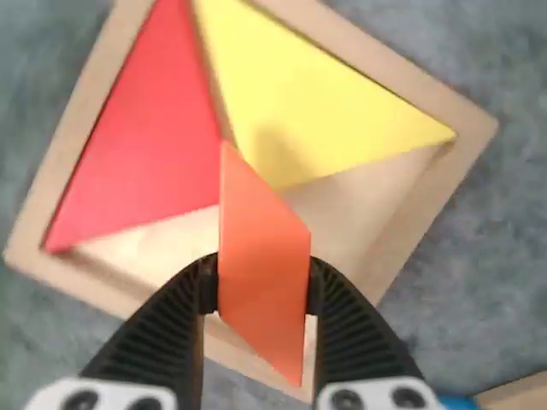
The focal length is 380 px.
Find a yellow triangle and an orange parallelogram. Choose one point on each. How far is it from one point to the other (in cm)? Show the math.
Yellow triangle: at (299, 111), depth ≈ 12.0 cm
Orange parallelogram: at (261, 255), depth ≈ 10.8 cm
Difference in the image plane ≈ 4.5 cm
Depth difference = 12.0 - 10.8 = 1.2 cm
Total distance = sqrt(difference in the image plane^2 + depth difference^2) = sqrt(4.5^2 + 1.2^2) = 4.7 cm
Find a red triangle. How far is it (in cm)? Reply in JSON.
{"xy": [145, 162], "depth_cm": 12.1}
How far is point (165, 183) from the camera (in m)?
0.123
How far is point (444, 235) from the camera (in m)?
0.141
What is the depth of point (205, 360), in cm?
15.0
